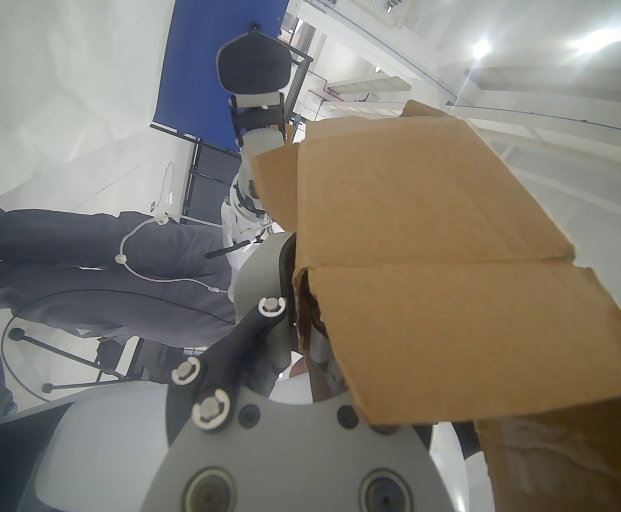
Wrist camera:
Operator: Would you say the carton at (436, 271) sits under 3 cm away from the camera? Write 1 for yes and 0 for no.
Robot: 0
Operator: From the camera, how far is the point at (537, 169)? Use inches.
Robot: 142.5 in
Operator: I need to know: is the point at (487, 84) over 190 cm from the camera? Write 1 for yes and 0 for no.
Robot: 1
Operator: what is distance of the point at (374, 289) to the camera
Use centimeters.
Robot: 7.1 cm
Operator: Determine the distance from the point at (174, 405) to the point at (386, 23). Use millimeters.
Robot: 6775 mm
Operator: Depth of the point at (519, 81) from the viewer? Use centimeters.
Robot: 377.6 cm
